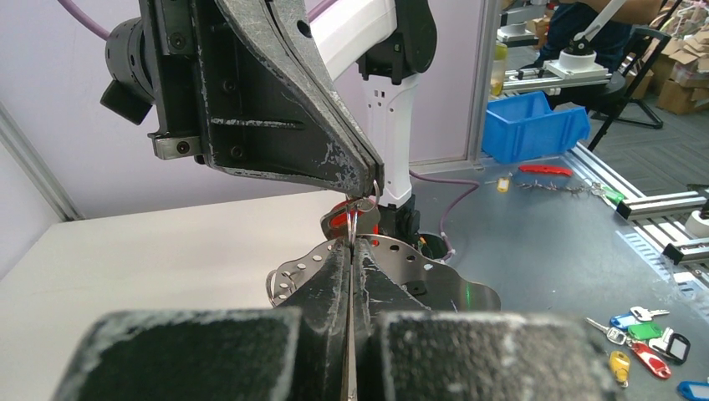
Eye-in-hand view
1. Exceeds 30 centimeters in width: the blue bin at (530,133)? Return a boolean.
False
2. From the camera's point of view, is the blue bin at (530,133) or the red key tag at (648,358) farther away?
The blue bin, it's more distant.
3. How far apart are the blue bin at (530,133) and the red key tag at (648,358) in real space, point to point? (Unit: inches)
roughly 20.4 inches
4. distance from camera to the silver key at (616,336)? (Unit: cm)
About 50.4 centimeters from the camera.
